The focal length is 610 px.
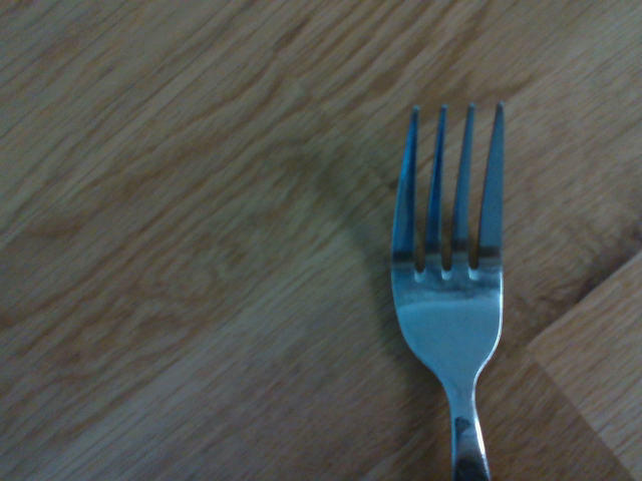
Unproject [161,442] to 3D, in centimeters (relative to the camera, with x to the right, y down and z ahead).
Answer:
(-4.0, 5.1, 15.1)

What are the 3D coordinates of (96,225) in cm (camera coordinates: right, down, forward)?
(-5.8, -0.2, 15.9)

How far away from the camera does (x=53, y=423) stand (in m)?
0.152

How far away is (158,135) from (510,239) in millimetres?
95

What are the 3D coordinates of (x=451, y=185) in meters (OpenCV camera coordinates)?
(0.033, -0.013, 0.157)

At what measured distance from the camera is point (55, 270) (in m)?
0.157

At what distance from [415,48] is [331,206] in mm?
48

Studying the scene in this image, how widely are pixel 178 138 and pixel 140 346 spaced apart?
55 mm

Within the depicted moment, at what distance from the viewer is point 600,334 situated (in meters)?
0.151

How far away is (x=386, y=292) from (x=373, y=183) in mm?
28

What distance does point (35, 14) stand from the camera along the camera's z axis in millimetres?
167

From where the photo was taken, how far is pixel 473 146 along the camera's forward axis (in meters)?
0.159

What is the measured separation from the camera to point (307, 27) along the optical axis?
164mm

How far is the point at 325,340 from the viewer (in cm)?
15.3

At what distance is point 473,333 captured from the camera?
5.81 inches

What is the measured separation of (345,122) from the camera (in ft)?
0.526

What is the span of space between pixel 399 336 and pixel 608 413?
5.3 centimetres
